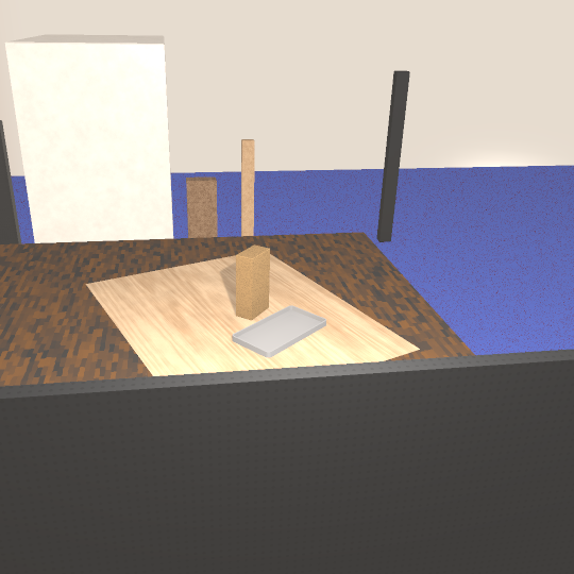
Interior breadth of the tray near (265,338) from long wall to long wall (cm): 8.2
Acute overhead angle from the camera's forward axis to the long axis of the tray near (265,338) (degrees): 39
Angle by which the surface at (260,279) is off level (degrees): 90
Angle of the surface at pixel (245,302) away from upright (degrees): 0
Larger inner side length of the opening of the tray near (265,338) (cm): 15.8
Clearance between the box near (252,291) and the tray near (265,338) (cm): 2.3
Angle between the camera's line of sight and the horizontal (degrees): 24
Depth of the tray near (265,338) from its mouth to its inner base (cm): 0.8
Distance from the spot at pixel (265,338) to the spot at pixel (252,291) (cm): 9.3
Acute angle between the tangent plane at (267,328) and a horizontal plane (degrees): 1
